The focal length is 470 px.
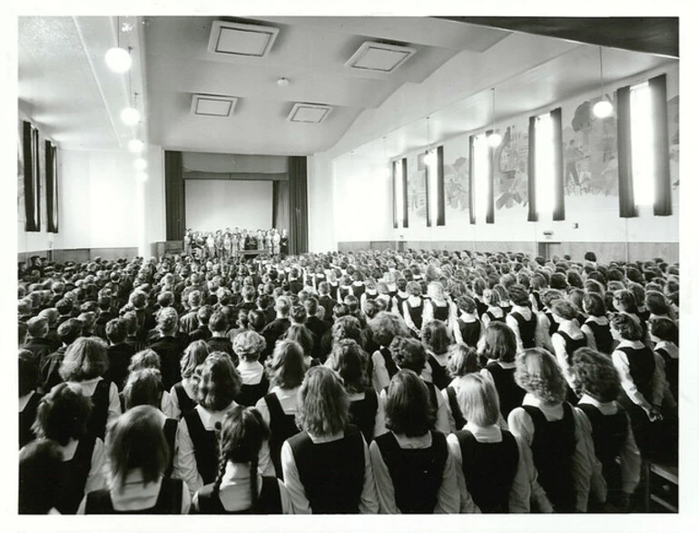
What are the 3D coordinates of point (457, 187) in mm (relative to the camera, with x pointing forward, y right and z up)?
(8898, 2022, 1484)

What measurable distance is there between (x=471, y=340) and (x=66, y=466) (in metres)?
3.04

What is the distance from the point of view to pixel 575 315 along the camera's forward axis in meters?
4.14

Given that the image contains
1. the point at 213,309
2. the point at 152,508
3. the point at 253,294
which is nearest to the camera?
the point at 152,508

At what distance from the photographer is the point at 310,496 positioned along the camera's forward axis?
8.25 ft

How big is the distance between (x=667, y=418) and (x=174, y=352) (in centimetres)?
352

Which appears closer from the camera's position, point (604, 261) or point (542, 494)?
point (542, 494)

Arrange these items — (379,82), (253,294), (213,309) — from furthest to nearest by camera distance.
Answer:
(379,82) → (253,294) → (213,309)

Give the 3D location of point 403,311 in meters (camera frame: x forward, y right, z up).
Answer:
(5.73, 0.65, -0.55)

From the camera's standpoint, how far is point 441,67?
8.90m

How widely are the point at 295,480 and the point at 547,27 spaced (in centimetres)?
328

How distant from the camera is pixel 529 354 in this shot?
2.79 meters

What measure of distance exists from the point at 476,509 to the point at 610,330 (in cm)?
217

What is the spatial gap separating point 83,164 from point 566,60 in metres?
6.34

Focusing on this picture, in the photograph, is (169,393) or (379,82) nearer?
(169,393)

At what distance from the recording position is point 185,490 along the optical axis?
2.27 m

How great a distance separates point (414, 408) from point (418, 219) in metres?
7.79

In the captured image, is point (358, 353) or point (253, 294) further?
point (253, 294)

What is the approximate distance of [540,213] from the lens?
7.98 m

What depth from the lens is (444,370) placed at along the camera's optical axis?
3545mm

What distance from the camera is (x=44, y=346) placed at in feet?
10.1

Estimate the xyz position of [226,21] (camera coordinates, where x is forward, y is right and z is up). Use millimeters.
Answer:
(6121, -1590, 3168)

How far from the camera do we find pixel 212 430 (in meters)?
2.61
